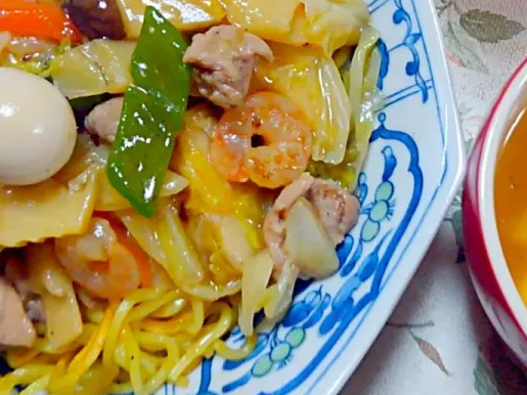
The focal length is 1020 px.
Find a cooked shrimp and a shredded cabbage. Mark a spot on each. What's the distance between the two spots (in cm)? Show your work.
Cooked shrimp: at (262, 141), depth ≈ 28.3 cm
Shredded cabbage: at (359, 111), depth ≈ 29.2 cm
Gap across the image ≈ 2.9 cm
Depth gap = 29.2 - 28.3 = 0.9 cm
Straight-line distance = √(gap across the image² + depth gap²) = √(2.9² + 0.9²) = 3.0 cm
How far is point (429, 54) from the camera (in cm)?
27.6
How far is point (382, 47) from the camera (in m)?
0.293
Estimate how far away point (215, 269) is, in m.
0.278
